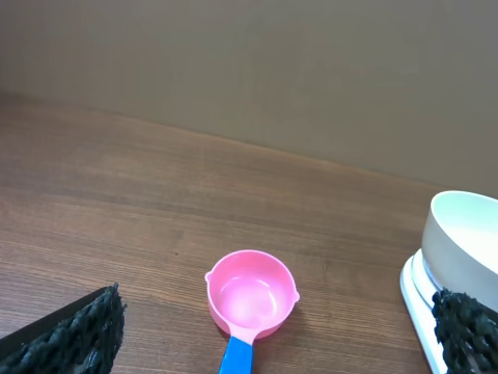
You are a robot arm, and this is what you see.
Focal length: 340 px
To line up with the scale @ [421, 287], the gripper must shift right.
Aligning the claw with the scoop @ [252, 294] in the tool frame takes 0.030 metres to the left and 0.150 metres down.
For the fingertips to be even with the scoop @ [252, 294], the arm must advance 0.162 metres.
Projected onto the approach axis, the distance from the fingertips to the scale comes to 0.188 metres.
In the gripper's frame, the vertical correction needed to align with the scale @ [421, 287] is 0.165 metres down.
